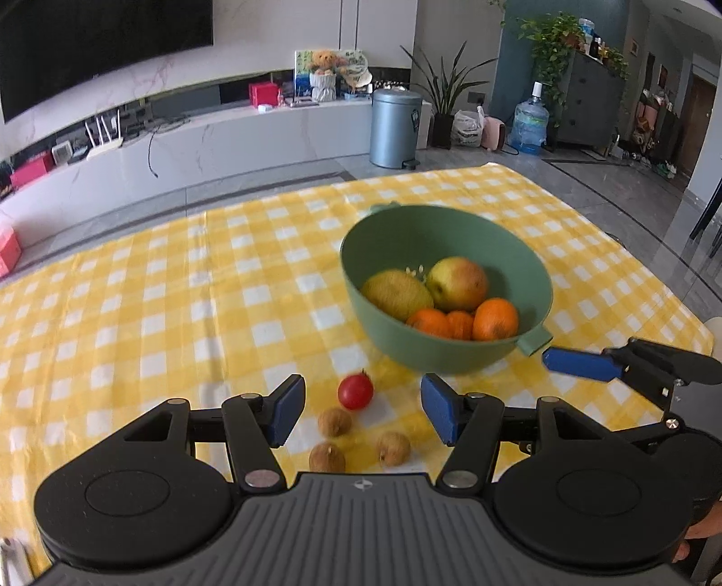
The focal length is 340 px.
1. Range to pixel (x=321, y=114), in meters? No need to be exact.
About 1.5 m.
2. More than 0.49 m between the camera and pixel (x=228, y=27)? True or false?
True.
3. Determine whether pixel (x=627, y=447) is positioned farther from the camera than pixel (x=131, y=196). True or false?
False.
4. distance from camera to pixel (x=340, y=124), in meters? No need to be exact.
About 1.6 m.
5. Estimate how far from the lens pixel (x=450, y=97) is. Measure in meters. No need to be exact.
About 1.8 m.
